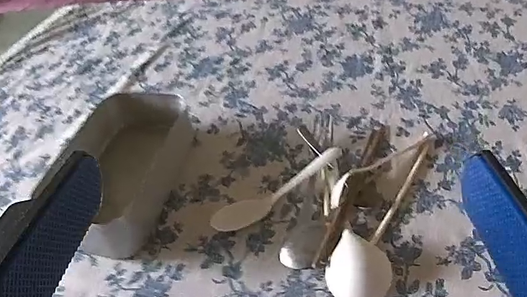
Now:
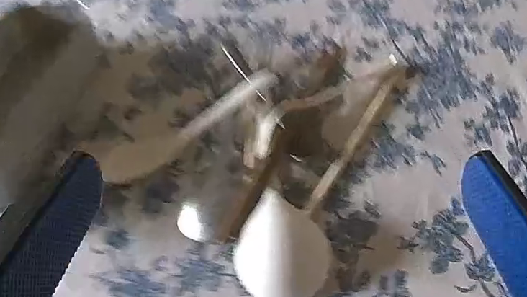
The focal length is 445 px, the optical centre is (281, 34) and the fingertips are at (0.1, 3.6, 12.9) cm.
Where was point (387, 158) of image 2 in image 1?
[425, 205]
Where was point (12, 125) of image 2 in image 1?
[138, 194]
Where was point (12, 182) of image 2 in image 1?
[137, 235]
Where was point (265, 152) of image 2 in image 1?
[337, 204]
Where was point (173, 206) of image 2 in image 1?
[272, 246]
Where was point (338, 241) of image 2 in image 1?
[395, 262]
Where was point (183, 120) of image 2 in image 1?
[271, 185]
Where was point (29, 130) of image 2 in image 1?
[149, 197]
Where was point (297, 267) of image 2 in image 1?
[369, 278]
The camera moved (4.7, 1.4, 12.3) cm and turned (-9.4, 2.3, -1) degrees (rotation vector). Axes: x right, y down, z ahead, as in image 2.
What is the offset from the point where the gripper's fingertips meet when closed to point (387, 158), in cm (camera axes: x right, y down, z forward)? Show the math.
Match in image 1: (425, 205)
Lens distortion: too large to triangulate
Depth ~ 30.0 cm
Right of the camera ~ 7.5 cm
Down from the camera ~ 8.8 cm
From the fingertips = (right, down, depth) - fingertips = (7.5, 8.8, 30.0) - (0.1, 3.6, 12.9) = (7.4, 5.2, 17.1) cm
Between the fingers? no
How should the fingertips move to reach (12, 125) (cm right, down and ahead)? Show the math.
Match in image 1: (138, 194)
Lens distortion: too large to triangulate
Depth ~ 27.6 cm
Right of the camera ~ -19.6 cm
Down from the camera ~ 6.7 cm
From the fingertips = (right, down, depth) - fingertips = (-19.6, 6.7, 27.6) - (0.1, 3.6, 12.9) = (-19.7, 3.1, 14.7) cm
Between the fingers? no
